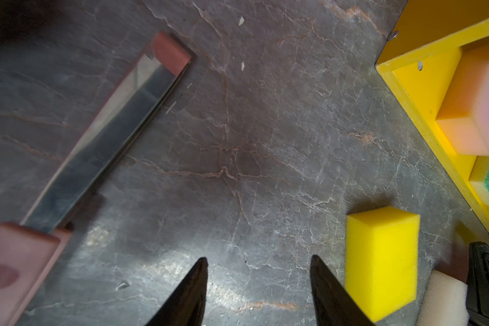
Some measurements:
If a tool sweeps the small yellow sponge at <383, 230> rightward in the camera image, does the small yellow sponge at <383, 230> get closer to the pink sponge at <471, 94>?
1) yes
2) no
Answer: 1)
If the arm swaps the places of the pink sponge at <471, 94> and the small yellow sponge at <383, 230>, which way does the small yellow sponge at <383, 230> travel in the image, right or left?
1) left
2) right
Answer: 2)
